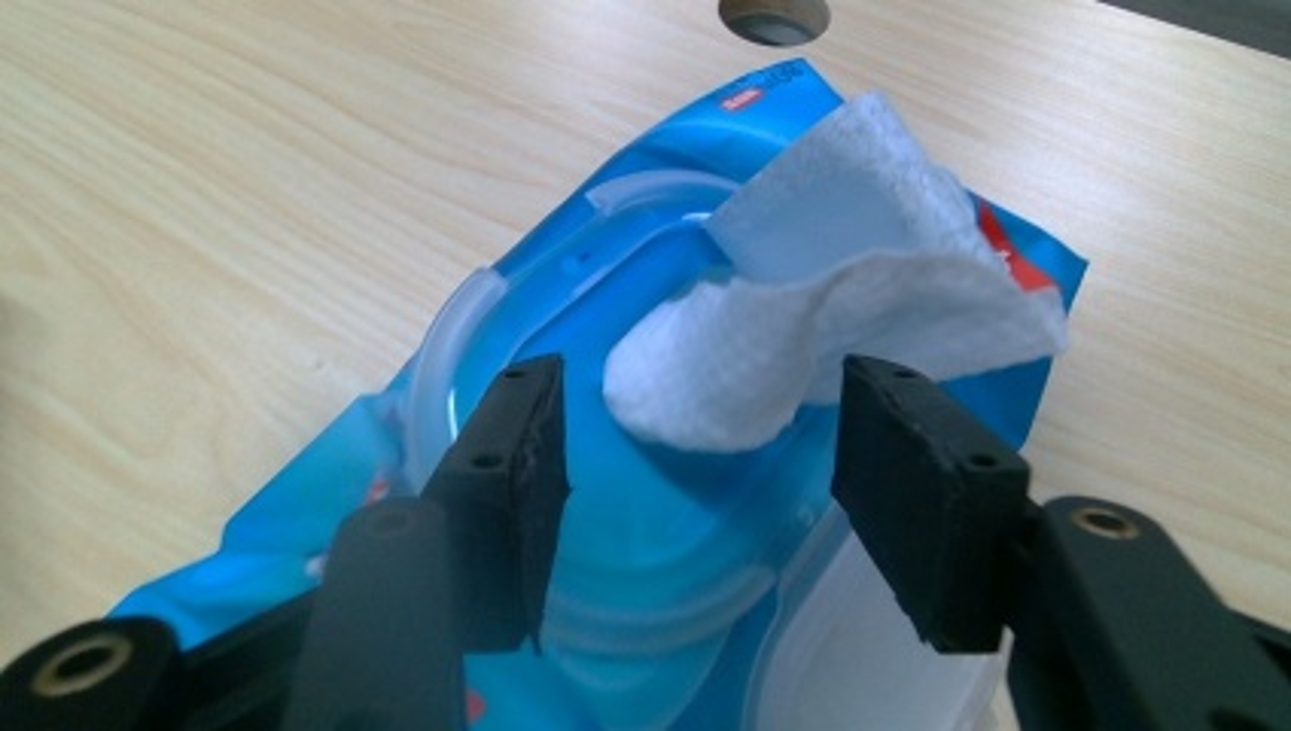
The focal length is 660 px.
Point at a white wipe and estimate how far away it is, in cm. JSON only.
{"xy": [872, 272], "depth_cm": 9.2}
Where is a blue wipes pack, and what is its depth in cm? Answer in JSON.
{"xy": [714, 580], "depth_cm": 12.1}
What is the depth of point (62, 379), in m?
0.20
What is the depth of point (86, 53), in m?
0.27
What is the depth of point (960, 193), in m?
0.10
